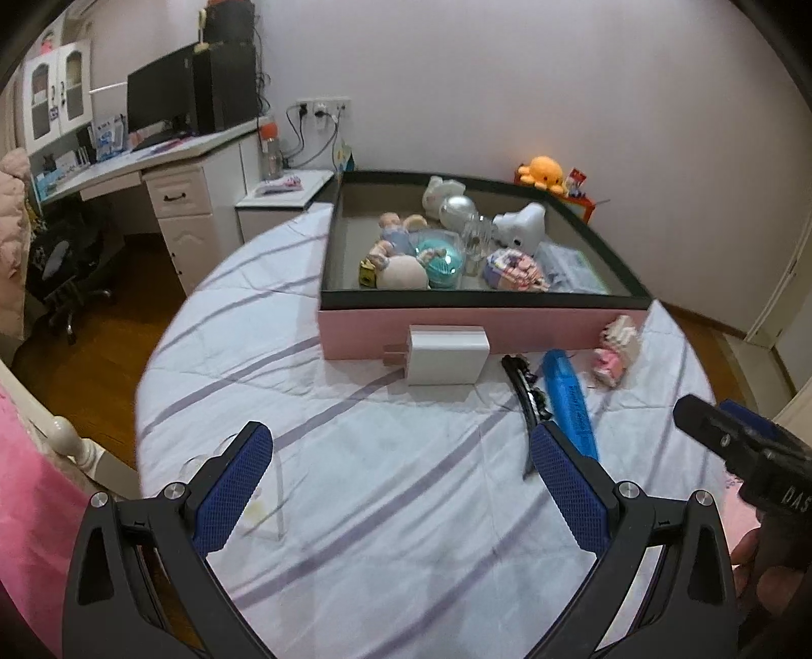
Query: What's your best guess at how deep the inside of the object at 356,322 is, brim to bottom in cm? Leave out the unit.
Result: 5.1
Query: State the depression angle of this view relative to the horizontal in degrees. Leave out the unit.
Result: 45
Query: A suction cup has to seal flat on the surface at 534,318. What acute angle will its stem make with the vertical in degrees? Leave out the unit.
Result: 87
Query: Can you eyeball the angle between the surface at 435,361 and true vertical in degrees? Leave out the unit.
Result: 7
